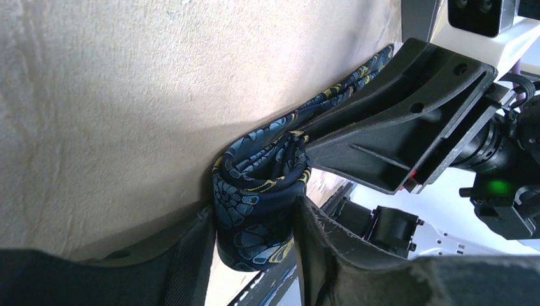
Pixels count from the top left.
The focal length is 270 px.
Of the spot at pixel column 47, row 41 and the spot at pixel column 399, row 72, the spot at pixel column 399, row 72 is higher.
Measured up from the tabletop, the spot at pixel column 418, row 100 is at 7 cm.
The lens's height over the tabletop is 8 cm.
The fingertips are 2 cm off the tabletop.
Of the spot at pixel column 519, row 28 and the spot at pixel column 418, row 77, the spot at pixel column 519, row 28 is higher.
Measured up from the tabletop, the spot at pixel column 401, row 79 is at 6 cm.
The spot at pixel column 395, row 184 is 8 cm above the tabletop.
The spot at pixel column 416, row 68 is 6 cm above the tabletop.
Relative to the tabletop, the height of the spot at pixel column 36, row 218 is 0 cm.
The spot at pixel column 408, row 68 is 6 cm above the tabletop.
